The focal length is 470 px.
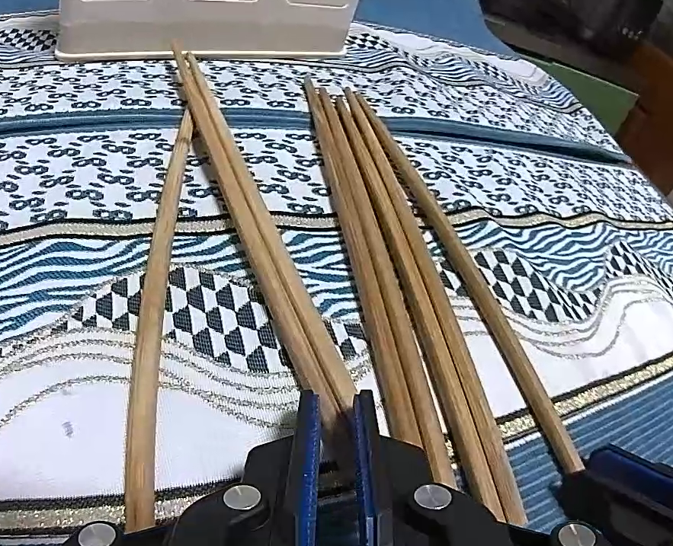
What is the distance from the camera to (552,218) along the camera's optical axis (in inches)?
9.50

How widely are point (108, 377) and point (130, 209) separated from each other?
7.0 cm

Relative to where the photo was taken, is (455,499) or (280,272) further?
(280,272)

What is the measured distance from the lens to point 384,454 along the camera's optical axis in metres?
0.09

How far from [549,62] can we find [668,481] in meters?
0.91

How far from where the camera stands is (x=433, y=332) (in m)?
0.16

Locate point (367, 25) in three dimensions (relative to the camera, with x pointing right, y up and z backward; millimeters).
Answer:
(27, 215, -368)

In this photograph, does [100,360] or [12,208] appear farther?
[12,208]

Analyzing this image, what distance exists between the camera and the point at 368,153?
0.22m

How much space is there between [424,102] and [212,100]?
5.36 inches

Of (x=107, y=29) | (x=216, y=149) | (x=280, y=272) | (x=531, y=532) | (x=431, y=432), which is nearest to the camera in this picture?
(x=531, y=532)

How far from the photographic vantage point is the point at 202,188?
181 millimetres

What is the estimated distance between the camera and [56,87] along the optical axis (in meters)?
0.20

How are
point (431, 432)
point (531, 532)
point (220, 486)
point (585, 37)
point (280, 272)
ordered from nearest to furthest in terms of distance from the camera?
1. point (531, 532)
2. point (220, 486)
3. point (431, 432)
4. point (280, 272)
5. point (585, 37)

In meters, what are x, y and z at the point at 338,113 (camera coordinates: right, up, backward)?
(0.001, 0.085, -0.241)

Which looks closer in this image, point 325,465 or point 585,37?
point 325,465

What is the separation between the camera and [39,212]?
149 mm

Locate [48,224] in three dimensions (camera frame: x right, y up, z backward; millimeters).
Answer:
(-104, 18, -146)

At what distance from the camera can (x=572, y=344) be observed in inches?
7.23

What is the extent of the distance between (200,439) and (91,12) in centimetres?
23.2

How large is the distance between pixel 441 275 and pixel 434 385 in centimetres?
5.3

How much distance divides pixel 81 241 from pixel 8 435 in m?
0.07

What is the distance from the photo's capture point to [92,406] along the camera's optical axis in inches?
4.47
